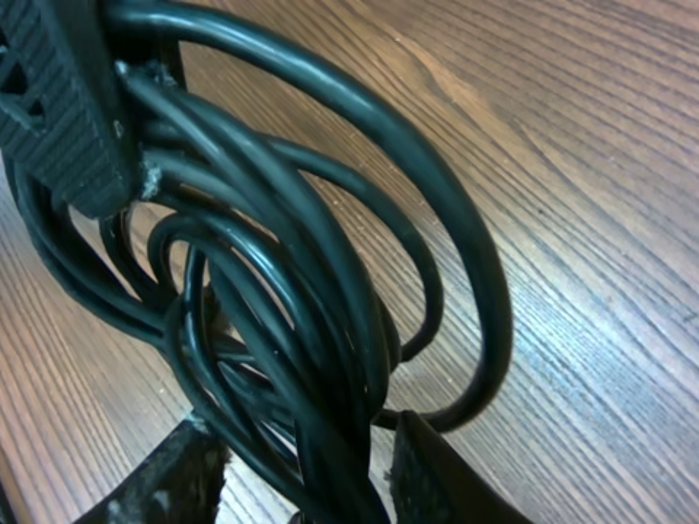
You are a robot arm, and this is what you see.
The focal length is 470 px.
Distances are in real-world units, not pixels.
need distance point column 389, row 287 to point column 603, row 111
~13.8 cm
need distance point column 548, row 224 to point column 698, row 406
~9.7 cm
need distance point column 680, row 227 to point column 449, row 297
~10.6 cm
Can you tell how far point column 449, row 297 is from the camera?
~23.9 cm
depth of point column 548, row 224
~23.6 cm
